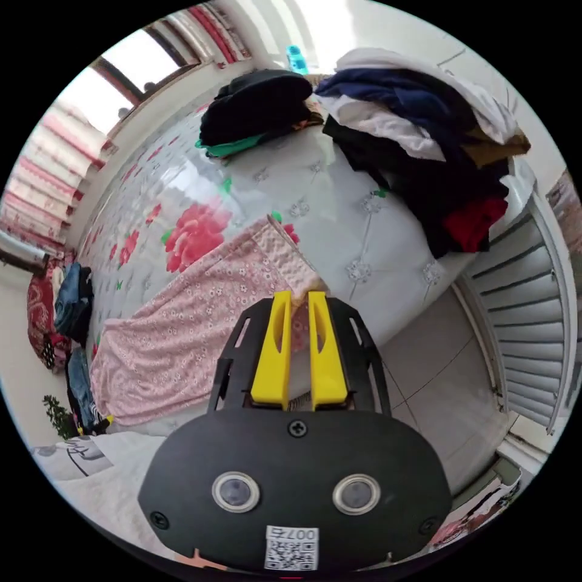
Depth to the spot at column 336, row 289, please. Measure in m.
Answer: The spot at column 336, row 289 sits about 0.240m away.
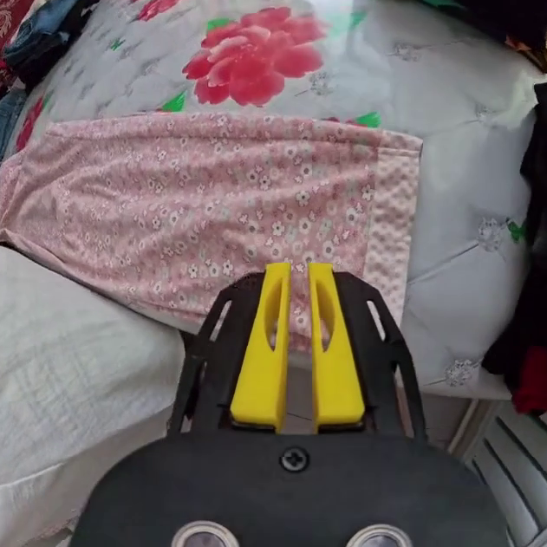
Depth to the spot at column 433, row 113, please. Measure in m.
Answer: The spot at column 433, row 113 sits about 0.196m away.
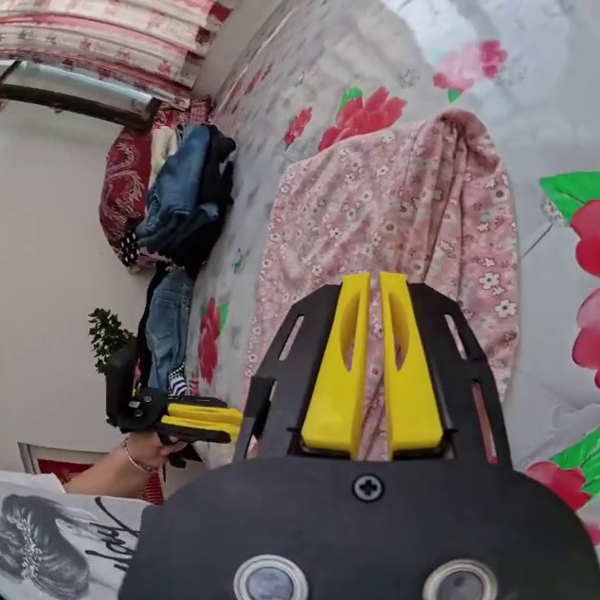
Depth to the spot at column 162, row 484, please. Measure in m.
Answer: The spot at column 162, row 484 sits about 1.561m away.
